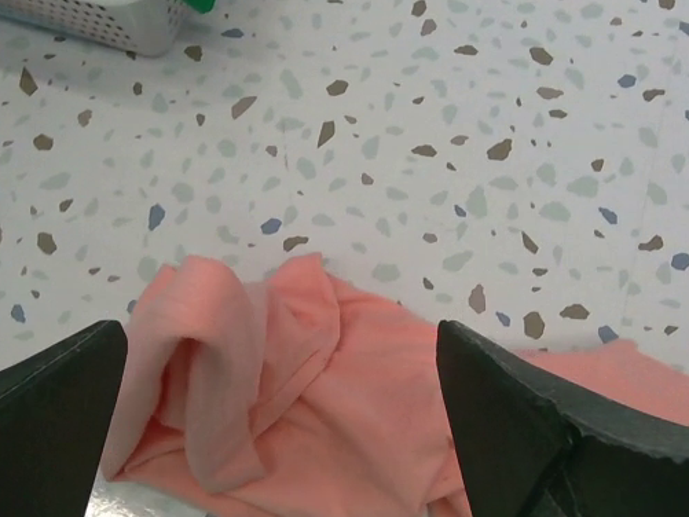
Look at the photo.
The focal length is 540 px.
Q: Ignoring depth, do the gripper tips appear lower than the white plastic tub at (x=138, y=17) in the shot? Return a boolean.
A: True.
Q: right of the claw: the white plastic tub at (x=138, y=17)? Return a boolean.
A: False
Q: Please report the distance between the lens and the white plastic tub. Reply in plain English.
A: About 39.5 cm from the camera.
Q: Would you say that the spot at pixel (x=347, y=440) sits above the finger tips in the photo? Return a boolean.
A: False.
